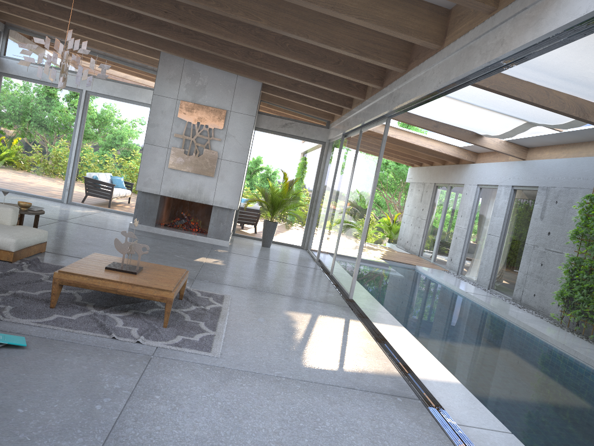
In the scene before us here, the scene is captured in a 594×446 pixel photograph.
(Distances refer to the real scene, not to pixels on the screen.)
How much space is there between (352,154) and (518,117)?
3.02 metres

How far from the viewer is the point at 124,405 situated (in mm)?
3082

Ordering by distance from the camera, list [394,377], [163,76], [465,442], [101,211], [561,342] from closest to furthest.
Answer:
1. [465,442]
2. [394,377]
3. [561,342]
4. [163,76]
5. [101,211]

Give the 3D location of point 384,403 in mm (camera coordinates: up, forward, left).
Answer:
(-1377, 3919, -665)

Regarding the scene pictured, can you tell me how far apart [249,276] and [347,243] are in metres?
1.80

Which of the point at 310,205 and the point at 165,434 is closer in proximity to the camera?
the point at 165,434

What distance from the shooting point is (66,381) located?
10.6 feet

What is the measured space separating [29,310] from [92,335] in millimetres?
693

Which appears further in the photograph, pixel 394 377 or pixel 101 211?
pixel 101 211

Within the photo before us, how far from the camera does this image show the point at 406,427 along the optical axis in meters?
3.57

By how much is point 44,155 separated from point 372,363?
10.2m

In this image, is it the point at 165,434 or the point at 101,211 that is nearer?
the point at 165,434

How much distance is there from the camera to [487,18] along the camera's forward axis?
13.6 feet

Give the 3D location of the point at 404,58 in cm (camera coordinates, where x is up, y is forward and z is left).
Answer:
(201, 631, -131)

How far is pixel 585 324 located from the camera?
8.35m

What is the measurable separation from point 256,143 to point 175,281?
311 inches

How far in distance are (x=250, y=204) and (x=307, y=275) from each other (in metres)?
4.05

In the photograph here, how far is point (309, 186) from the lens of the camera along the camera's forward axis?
41.5 ft

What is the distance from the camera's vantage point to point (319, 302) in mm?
7035

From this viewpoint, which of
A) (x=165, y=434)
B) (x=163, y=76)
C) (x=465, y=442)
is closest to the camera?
(x=165, y=434)

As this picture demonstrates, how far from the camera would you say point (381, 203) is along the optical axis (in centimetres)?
3794

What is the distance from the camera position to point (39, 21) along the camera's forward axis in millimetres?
10204

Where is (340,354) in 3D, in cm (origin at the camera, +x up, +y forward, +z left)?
(-126, 491, -42)
